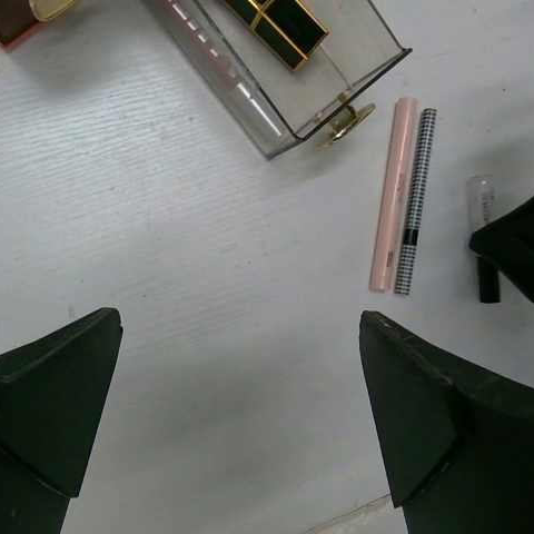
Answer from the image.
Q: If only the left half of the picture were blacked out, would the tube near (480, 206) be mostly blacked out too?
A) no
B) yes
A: A)
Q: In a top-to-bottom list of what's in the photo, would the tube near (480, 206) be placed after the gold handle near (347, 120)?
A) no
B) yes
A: B)
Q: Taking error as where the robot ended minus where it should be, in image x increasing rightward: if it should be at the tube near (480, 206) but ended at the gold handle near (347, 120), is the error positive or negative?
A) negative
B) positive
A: A)
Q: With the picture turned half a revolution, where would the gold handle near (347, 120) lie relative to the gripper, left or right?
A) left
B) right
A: A)
